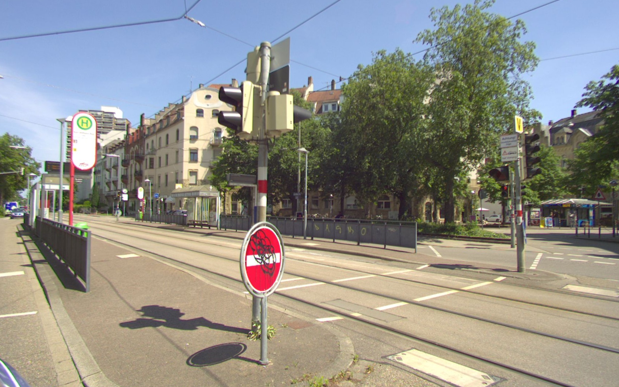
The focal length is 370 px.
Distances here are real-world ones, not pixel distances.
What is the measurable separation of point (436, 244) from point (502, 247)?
346 centimetres

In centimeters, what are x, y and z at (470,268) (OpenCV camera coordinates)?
(485, 219, 1115)

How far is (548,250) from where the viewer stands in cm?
1841

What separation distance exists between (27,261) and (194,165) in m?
47.3

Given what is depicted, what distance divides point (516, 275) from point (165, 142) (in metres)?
63.6

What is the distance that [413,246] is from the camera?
40.1 ft

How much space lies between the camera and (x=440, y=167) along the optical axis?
2505 centimetres

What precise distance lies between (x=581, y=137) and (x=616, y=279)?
61.8 meters

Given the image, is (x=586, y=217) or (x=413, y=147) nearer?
(x=413, y=147)

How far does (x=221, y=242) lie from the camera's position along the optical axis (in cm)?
1933

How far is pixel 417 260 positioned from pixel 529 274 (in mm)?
3681

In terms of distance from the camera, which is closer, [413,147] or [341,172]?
[413,147]

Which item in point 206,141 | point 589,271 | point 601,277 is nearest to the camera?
point 601,277

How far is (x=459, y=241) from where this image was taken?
19.7 metres

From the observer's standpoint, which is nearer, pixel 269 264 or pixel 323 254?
pixel 269 264

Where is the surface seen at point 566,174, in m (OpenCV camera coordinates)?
(35.44, -2.53, 51.11)

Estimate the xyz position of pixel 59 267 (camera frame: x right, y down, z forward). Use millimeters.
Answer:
(-6736, 1931, 9761)

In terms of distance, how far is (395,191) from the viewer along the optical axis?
2500 cm

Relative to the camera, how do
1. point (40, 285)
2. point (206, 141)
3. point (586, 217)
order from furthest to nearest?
point (206, 141), point (586, 217), point (40, 285)

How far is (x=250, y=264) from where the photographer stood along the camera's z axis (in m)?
11.5

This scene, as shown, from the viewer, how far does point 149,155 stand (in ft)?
223

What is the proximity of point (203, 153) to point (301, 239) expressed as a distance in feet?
146

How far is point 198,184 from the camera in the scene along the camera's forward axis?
2251 inches
